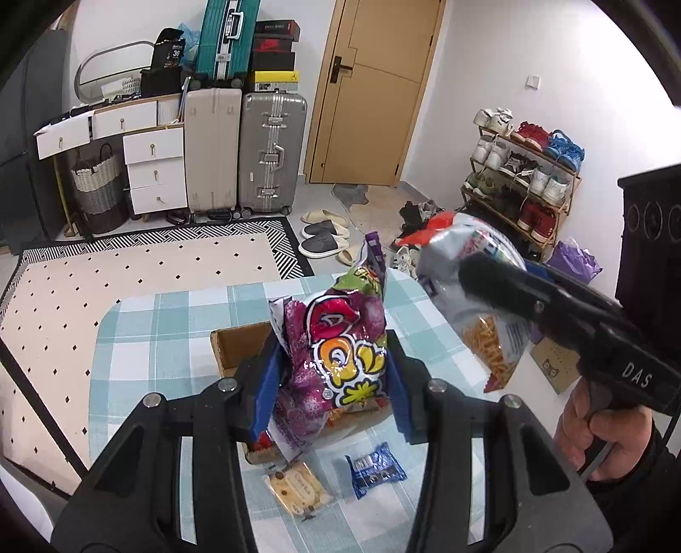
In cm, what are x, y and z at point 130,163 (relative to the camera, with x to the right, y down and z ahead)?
(-131.6, -67.3, 121.1)

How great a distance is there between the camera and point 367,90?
6.934ft

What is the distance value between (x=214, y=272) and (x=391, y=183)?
2.372 metres

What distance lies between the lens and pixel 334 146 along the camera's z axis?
2.397 metres

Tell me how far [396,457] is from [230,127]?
1748mm

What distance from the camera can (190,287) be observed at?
1255mm

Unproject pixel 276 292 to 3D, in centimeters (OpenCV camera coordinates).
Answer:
(-13.9, 6.2, 61.9)

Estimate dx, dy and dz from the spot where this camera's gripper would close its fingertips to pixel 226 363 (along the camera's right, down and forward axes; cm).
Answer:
(-18.8, 13.5, 28.1)

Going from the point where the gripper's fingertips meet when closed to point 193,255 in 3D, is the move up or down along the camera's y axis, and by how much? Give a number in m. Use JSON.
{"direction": "up", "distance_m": 0.106}

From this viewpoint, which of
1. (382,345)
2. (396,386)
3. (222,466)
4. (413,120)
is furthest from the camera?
(413,120)

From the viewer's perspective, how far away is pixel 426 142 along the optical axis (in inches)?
102.69

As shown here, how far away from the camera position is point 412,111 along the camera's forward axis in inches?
96.62

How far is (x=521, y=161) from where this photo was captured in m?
1.377

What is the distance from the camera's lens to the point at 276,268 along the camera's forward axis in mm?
1503

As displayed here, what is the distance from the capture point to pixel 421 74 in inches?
85.07

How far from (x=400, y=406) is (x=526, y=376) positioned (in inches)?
73.23

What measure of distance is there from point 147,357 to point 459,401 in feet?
1.813

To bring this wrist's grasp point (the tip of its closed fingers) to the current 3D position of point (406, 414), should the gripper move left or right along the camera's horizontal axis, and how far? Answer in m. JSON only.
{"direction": "right", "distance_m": 0.023}

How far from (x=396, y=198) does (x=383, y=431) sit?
259.5 cm

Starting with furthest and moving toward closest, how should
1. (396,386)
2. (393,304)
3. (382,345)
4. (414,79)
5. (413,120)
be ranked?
(413,120) > (414,79) > (393,304) > (382,345) > (396,386)

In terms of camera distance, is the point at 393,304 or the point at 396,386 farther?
the point at 393,304

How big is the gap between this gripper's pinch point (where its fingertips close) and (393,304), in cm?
55.8

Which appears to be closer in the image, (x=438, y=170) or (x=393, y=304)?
(x=393, y=304)

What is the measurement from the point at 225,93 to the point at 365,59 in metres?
1.464

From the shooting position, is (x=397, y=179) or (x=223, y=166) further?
(x=397, y=179)

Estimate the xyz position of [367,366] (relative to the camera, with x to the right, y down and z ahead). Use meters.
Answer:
(0.014, 0.042, 0.103)

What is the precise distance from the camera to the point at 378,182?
2910 millimetres
